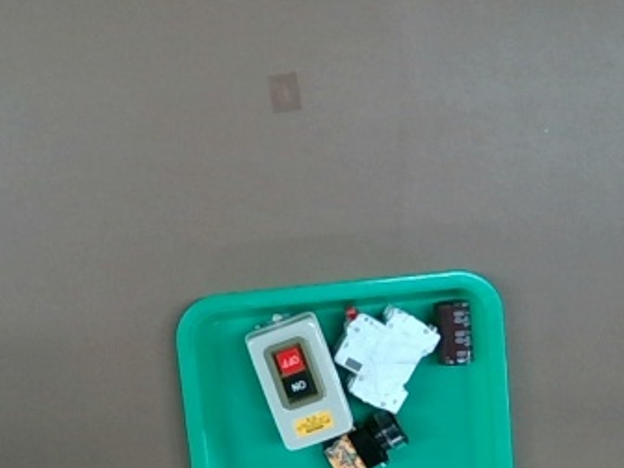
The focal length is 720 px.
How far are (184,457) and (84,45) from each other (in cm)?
34.8

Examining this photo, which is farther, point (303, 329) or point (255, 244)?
point (255, 244)

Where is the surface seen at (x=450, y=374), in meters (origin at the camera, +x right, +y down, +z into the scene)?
(0.116, 0.119, 0.604)

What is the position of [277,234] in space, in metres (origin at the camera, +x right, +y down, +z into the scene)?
(-0.029, 0.002, 0.594)

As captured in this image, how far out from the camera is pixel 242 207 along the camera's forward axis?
1.941 ft

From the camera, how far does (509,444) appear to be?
1.941 feet

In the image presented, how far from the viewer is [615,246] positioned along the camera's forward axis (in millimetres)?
613

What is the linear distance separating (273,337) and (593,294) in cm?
27.4

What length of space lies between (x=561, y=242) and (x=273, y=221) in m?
0.239

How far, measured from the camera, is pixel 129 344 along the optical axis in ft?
1.935

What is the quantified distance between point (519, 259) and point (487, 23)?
0.191 metres

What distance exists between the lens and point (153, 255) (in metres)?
0.589

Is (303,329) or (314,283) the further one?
(314,283)

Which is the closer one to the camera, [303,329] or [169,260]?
[303,329]

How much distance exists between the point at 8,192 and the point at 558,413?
49.7 centimetres

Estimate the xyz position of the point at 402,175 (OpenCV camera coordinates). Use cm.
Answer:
(7.2, -4.6, 59.9)

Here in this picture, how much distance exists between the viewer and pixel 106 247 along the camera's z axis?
586 millimetres

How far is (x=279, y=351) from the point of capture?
54.8 centimetres

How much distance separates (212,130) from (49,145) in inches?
5.23

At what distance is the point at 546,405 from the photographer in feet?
2.014

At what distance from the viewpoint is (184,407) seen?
571mm
